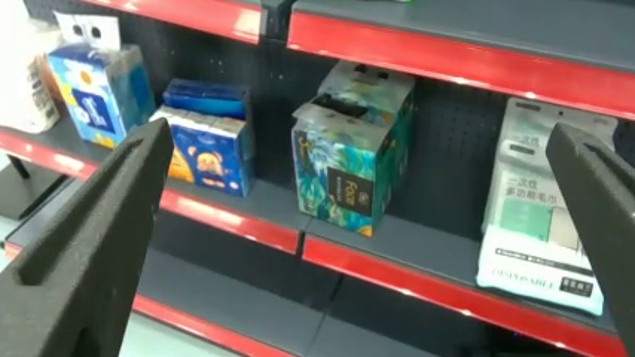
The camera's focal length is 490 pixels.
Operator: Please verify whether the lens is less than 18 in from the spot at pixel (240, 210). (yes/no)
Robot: No.
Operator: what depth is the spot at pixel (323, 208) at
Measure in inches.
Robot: 30.5
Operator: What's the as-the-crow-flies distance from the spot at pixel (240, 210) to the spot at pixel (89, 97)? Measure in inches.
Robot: 12.5
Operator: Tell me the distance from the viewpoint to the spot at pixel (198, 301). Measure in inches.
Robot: 42.0
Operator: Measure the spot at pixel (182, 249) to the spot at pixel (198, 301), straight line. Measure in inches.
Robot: 5.8
